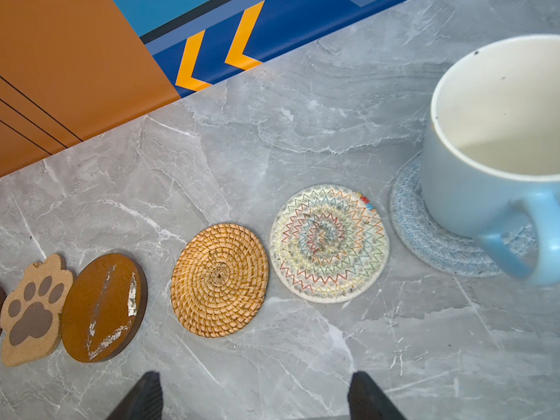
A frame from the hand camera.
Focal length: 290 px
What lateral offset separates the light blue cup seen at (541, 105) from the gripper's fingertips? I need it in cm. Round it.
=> right 17 cm
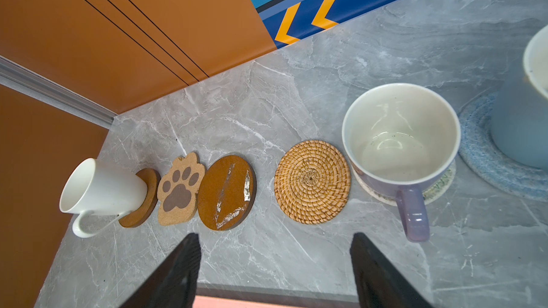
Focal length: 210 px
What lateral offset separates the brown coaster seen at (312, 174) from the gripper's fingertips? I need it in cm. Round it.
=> right 5 cm
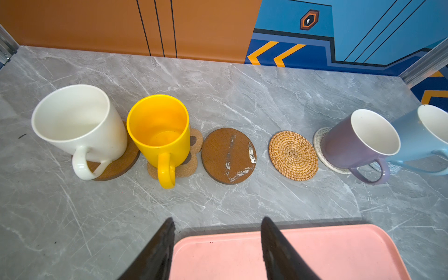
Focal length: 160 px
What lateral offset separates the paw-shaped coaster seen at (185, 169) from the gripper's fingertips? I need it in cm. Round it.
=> left 6 cm
